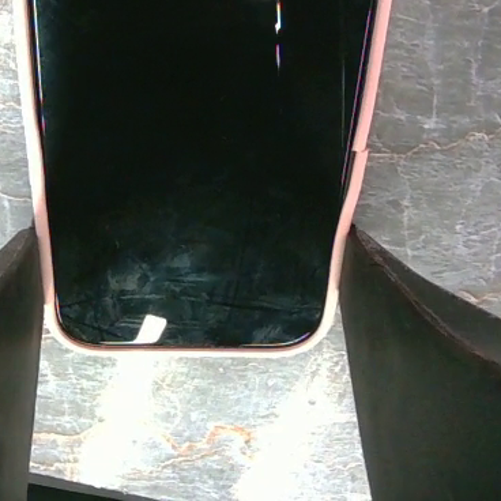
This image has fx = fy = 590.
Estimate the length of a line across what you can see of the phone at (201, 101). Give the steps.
Actual size ~ 7.7 cm
Endpoints: (22, 101), (372, 101)
Apparent size = 372 - 22 = 350 px
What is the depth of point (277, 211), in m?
0.139
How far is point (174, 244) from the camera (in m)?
0.140
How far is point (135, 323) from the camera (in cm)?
14.9
